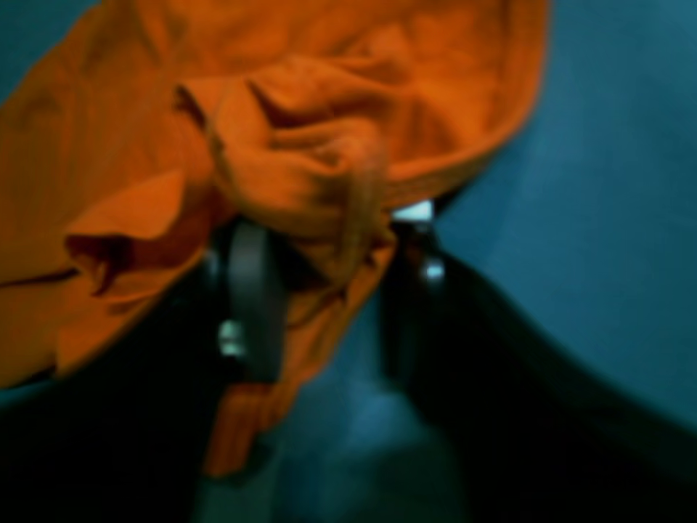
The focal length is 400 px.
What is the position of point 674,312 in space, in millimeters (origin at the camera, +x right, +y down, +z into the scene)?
(65, 10, 81)

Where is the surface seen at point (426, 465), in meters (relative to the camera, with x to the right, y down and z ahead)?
(0.020, 0.052, 0.101)

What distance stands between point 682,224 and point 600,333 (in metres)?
0.03

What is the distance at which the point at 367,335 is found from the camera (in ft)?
0.34

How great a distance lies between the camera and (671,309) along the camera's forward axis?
0.08 m

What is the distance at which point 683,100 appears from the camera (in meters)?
0.09

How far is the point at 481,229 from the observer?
9.8 centimetres

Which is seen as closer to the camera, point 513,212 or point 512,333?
point 512,333

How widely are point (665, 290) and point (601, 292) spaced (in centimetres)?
1.1

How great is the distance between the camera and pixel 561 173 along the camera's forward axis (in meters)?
0.10

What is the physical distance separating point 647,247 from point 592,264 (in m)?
0.01

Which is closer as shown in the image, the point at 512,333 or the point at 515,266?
the point at 512,333

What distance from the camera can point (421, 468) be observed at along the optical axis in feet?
0.33

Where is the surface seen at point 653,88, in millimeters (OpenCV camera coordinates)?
(66, -38, 88)

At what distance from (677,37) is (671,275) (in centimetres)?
5.1

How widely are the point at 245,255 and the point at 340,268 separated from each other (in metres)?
0.02

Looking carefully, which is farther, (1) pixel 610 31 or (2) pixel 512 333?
(1) pixel 610 31

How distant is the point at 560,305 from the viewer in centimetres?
9.1

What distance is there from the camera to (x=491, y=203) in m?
0.10

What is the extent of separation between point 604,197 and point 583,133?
0.02m

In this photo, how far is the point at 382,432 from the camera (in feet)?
0.36
